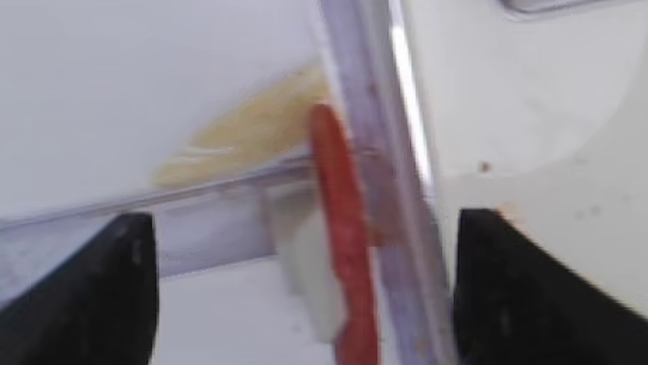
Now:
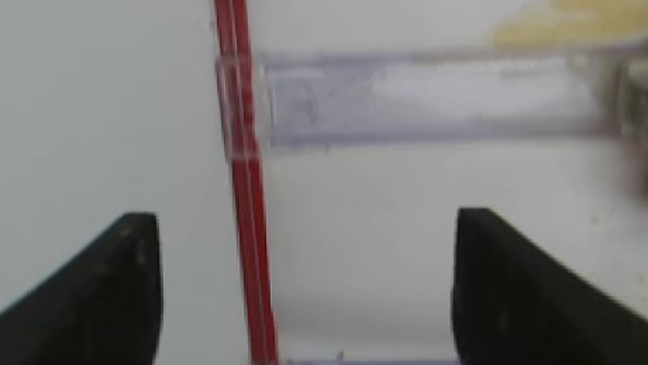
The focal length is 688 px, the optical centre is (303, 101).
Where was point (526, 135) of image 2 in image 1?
[210, 259]
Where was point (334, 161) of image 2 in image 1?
hidden
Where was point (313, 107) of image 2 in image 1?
[9, 269]
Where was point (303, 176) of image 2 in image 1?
hidden
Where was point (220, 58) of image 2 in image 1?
out of view
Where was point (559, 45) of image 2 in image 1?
[213, 177]
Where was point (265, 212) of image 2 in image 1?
out of view
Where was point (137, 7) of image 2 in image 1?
out of view
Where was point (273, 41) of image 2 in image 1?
out of view
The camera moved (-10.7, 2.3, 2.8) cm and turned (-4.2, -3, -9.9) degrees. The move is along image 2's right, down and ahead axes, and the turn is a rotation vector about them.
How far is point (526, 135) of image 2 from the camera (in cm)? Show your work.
In image 1: (210, 259)
Lens distortion: small
Without the rotation = (210, 259) rotated by (4.2, 3, 9.9) degrees = (226, 191)
Shift in x = 226 - 526 = -300 px
Pixels from centre = 226 - 303 = -77 px
Depth = (focal length × move right - pixels from centre × move ahead) / shift = (688 × (-10.7) - (-77) × 2.8) / (-300) = (-7361.6 - (-215.6)) / (-300) = -7146 / (-300) = 23.8 cm
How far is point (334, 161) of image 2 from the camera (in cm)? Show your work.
In image 1: hidden, so can't triangulate
Depth ≈ 24.9 cm
